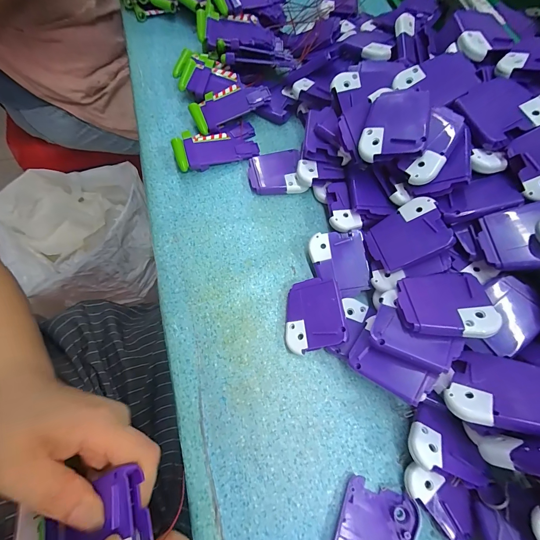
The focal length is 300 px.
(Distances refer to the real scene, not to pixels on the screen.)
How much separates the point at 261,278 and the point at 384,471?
0.19 metres

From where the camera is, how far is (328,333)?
0.24m

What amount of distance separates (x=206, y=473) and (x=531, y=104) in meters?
0.38

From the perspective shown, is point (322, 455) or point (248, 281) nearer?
point (322, 455)

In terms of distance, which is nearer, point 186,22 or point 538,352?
point 538,352

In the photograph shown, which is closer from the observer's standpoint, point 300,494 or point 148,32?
point 300,494

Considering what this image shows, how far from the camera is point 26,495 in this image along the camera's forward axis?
0.16 meters

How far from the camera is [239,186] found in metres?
0.33

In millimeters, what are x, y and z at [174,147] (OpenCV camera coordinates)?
(-101, -129, 322)

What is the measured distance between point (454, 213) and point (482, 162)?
4.8cm

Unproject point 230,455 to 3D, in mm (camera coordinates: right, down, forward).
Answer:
(-31, 146, 238)

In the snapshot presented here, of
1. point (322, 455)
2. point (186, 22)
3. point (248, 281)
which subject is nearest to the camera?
point (322, 455)

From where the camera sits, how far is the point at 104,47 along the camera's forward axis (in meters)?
0.57

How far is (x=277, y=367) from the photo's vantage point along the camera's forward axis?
0.860ft

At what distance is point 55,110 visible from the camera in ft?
1.93

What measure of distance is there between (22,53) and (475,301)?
0.73m

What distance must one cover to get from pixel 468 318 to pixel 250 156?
0.836ft

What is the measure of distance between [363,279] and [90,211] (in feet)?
2.39

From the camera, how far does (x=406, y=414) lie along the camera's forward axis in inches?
9.77

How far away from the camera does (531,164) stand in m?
0.23

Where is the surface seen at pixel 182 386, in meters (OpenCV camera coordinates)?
(-0.074, 0.099, 0.256)

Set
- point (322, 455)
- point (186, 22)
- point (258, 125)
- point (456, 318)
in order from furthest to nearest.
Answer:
point (186, 22)
point (258, 125)
point (322, 455)
point (456, 318)

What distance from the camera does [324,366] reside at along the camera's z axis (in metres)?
0.26
